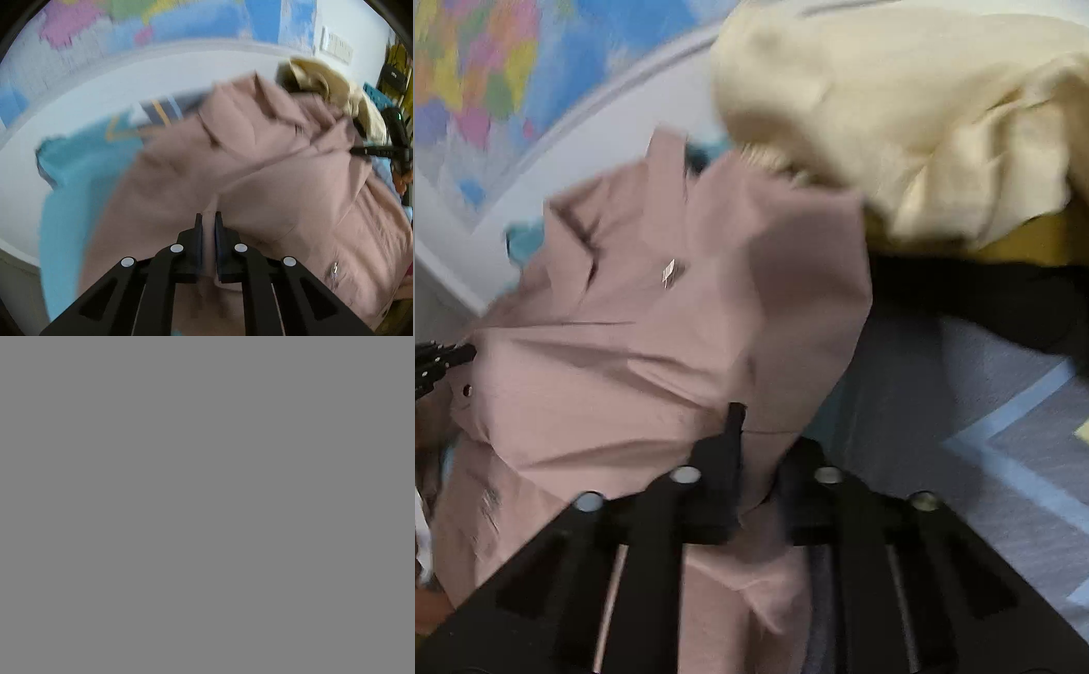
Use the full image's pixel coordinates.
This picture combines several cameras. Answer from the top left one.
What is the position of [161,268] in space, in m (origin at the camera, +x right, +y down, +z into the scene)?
(-0.020, 0.043, 0.062)

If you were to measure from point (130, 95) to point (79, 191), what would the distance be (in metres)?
0.194

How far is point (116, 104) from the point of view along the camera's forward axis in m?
0.229

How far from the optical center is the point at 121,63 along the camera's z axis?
0.572ft

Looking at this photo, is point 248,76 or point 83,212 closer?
point 83,212

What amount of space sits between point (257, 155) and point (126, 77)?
24.4 centimetres

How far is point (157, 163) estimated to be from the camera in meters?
0.204

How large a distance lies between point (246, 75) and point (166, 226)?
1.072 ft

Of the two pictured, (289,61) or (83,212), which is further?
(289,61)

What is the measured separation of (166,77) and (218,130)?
0.139m

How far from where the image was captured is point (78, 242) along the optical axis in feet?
0.546

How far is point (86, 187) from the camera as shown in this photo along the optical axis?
22.4cm

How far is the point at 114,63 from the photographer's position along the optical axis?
169mm

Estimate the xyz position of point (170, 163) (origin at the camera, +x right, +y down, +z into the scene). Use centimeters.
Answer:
(-4.8, -1.6, 20.7)

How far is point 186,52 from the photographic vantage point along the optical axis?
0.685 feet

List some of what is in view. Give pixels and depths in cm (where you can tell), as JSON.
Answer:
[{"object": "turquoise cloth", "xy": [77, 181], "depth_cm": 23.3}, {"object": "large dusty-pink garment", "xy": [258, 168]}]

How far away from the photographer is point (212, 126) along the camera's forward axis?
219mm
